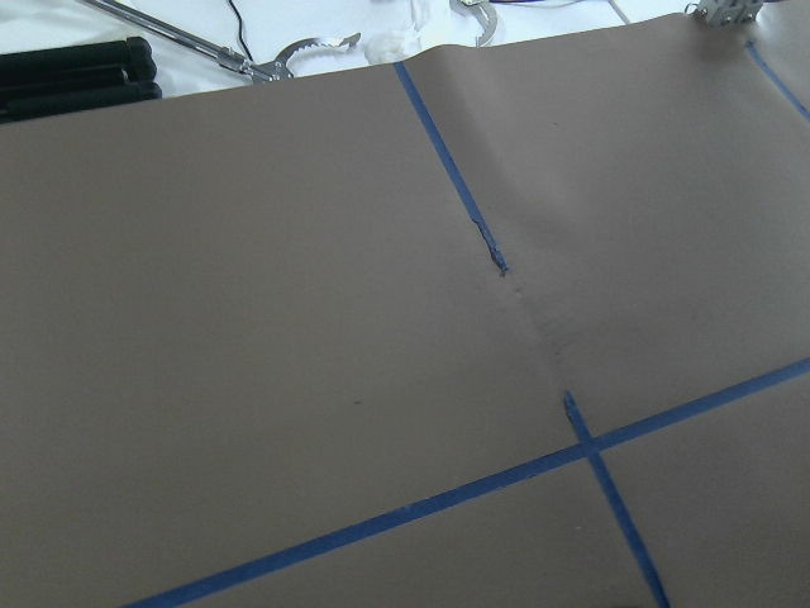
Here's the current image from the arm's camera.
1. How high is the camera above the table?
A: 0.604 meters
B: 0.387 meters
B
